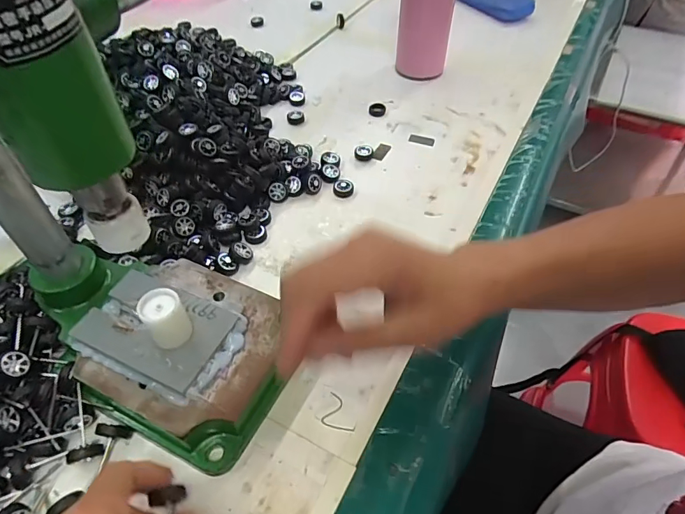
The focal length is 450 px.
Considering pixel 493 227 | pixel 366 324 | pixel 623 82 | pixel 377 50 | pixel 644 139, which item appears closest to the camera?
pixel 366 324

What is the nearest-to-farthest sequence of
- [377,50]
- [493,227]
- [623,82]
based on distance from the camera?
[493,227] < [377,50] < [623,82]

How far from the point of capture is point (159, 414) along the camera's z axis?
27.1 centimetres

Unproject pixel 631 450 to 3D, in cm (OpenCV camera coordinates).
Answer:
(27.4, 18.4, 43.1)

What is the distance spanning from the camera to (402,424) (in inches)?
11.71

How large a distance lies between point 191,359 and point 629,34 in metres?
1.65

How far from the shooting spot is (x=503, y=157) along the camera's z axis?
48.2 centimetres

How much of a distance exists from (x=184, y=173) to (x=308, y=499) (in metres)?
0.31

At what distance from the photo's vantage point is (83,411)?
288 mm

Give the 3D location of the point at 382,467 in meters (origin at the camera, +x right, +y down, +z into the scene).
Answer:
(0.025, 0.130, 0.280)

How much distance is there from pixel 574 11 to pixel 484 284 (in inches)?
31.27

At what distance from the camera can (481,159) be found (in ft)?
1.57

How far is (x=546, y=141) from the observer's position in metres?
0.51

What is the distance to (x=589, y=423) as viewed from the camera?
2.580 ft

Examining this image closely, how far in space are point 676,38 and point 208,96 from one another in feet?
5.36

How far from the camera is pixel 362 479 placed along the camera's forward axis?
27.5 centimetres

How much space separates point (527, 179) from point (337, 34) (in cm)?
37.6

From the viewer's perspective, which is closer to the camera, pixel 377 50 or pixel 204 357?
pixel 204 357

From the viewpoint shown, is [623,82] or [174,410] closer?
[174,410]

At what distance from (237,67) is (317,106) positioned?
0.11 m

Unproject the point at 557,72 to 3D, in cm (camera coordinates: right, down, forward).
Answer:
(28.6, -24.5, 60.2)

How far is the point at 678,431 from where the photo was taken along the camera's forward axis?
0.66 metres

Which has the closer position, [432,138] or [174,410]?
[174,410]
